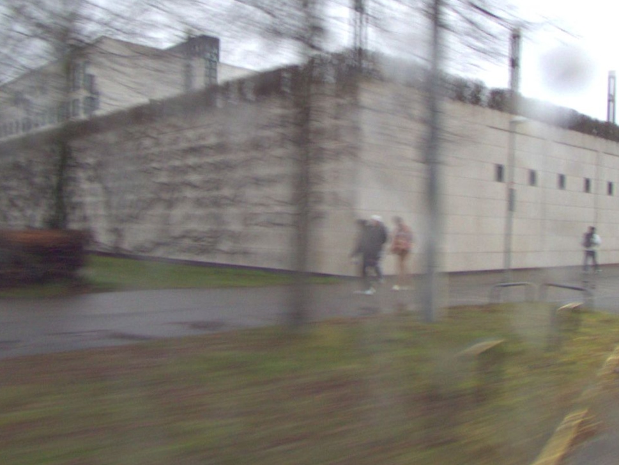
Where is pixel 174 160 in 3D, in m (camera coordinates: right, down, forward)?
(-5.34, -2.70, 24.66)

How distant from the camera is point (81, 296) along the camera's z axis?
1136cm

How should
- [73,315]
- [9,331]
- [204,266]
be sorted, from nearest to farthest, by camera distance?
1. [9,331]
2. [73,315]
3. [204,266]

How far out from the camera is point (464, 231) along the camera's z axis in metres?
21.2

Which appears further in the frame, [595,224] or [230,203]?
[595,224]

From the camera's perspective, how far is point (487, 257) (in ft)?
72.8

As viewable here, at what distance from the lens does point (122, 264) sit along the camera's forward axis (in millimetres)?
22786

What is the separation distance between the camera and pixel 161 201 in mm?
25350

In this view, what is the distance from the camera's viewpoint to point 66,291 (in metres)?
11.8

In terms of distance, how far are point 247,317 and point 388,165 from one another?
31.6ft

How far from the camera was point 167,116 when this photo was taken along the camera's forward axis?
82.0 ft

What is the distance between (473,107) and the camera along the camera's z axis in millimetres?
21365

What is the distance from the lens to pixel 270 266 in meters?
20.3

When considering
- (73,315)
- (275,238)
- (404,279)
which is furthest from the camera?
(275,238)

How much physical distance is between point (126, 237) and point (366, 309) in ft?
61.1

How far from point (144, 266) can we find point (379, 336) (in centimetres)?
1557

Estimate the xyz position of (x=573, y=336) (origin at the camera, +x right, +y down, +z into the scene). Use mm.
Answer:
(3339, 1268, 8269)

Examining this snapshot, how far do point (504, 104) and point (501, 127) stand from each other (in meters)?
1.55

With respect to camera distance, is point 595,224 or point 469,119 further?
point 595,224

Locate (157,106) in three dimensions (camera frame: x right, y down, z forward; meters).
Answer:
(-6.44, -5.12, 26.48)

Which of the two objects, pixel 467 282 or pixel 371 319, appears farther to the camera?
pixel 467 282

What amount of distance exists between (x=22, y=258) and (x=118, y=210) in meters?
15.8

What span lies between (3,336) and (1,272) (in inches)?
199
